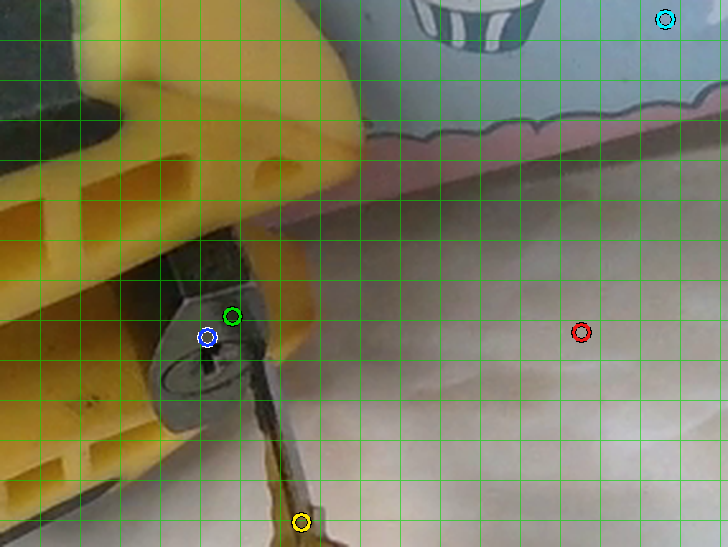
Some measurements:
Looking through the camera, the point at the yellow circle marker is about 9.8 cm away.
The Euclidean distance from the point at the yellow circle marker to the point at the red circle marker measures 5.4 cm.
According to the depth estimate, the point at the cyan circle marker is 11.9 cm from the camera.
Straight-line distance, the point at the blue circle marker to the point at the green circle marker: 0.4 cm.
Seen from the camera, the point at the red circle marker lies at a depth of 13.5 cm.
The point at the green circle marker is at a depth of 10.4 cm.
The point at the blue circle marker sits 10.6 cm from the camera.
